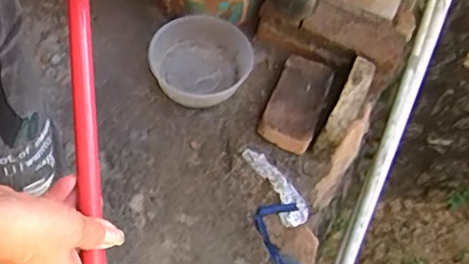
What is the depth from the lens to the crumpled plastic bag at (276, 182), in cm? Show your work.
Opposite edges: (247, 147), (295, 227)
Physical size parallel to the image plane ≈ 20.1 cm
Size in pixels = √((295 - 247)² + (227 - 147)²) = 93 px
Focal length ≈ 560 px
Depth = focal length × physical size / size in pixels = 560 × 20.1 / 93 = 121.0 cm
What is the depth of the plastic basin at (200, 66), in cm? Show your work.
Opposite edges: (148, 61), (254, 61)
Physical size parallel to the image plane ≈ 25.5 cm
Size in pixels = 254 - 148 = 106 px
Depth = focal length × physical size / size in pixels = 560 × 25.5 / 106 = 134.7 cm
